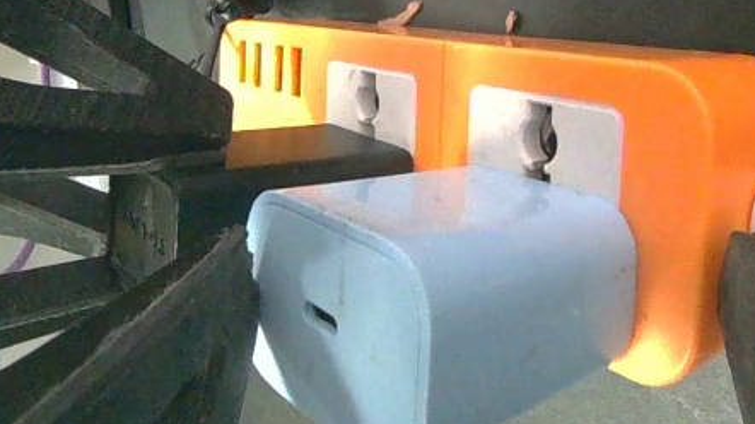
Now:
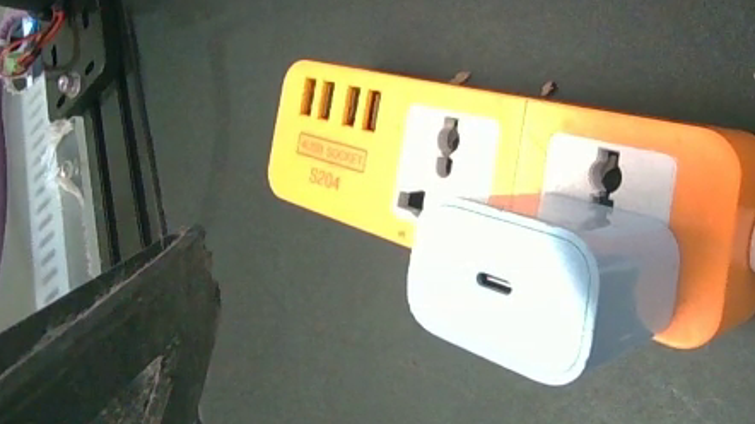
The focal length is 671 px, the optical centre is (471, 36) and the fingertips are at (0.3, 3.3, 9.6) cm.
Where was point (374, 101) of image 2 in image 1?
[299, 60]
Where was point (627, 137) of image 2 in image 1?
[561, 85]
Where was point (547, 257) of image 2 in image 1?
[369, 283]
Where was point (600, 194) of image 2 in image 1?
[535, 164]
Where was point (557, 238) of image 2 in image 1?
[380, 256]
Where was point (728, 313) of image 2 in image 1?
[712, 334]
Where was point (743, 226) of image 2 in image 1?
[736, 201]
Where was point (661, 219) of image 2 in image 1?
[610, 199]
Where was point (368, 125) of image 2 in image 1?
[296, 89]
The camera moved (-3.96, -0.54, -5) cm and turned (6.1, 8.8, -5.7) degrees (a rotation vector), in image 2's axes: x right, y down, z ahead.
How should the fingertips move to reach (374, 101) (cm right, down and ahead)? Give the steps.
Match in image 1: (299, 60)
Lens distortion: small
Corrected for the turn = (299, 60) rotated by (-6.1, -8.8, 5.7) degrees = (176, 112)
Parallax in x = 176 - 374 = -198 px
Pixels from centre = 176 - 471 = -295 px
Depth = (focal length × move right - pixels from centre × move ahead) / parallax = (671 × (-3.96) - (-295) × (-5)) / (-198) = (-2657.16 - 1475) / (-198) = -4132.16 / (-198) = 20.9 cm
Right of the camera = (x - centre x) × depth / focal length = (374 - 471) × 20.9 / 671 = -3.0 cm
Down from the camera = (y - centre y) × depth / focal length = (101 - 36) × 20.9 / 671 = 2.0 cm
Offset = (right, down, depth) - fingertips = (-3.0, 2.0, 20.9) - (0.3, 3.3, 9.6) = (-3.3, -1.3, 11.3) cm
Between the fingers? no
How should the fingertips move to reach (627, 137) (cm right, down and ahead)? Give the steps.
Match in image 1: (561, 85)
Lens distortion: small
Corrected for the turn = (561, 85) rotated by (-6.1, -8.8, 5.7) degrees = (449, 161)
Parallax in x = 449 - 627 = -178 px
Pixels from centre = 449 - 471 = -22 px
Depth = (focal length × move right - pixels from centre × move ahead) / parallax = (671 × (-3.96) - (-22) × (-5)) / (-178) = (-2657.16 - 110) / (-178) = -2767.16 / (-178) = 15.5 cm
Right of the camera = (x - centre x) × depth / focal length = (627 - 471) × 15.5 / 671 = 3.6 cm
Down from the camera = (y - centre y) × depth / focal length = (137 - 36) × 15.5 / 671 = 2.3 cm
Offset = (right, down, depth) - fingertips = (3.6, 2.3, 15.5) - (0.3, 3.3, 9.6) = (3.3, -1.0, 5.9) cm
Between the fingers? no
